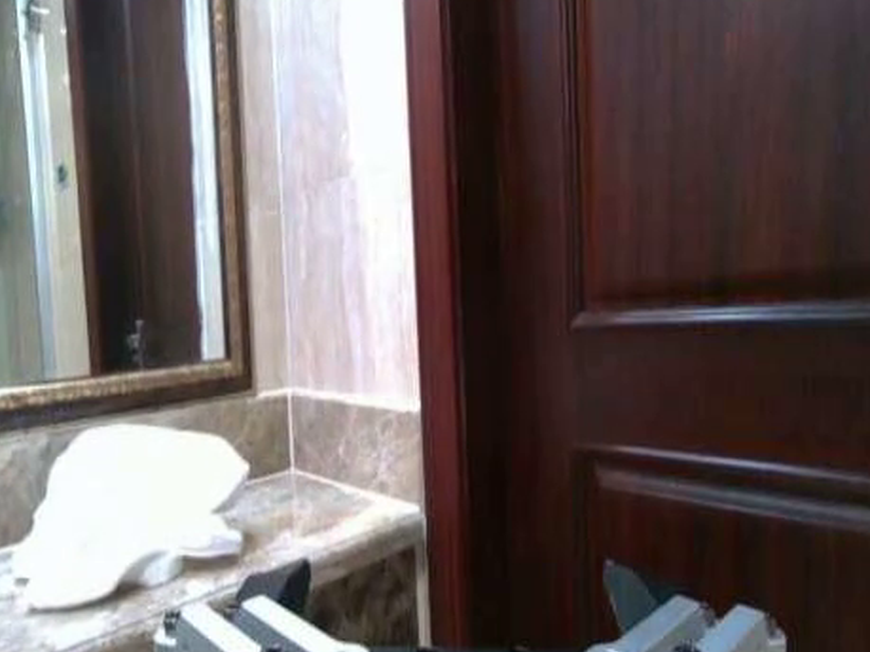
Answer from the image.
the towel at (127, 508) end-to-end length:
0.276 metres
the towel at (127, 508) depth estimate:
0.768 metres
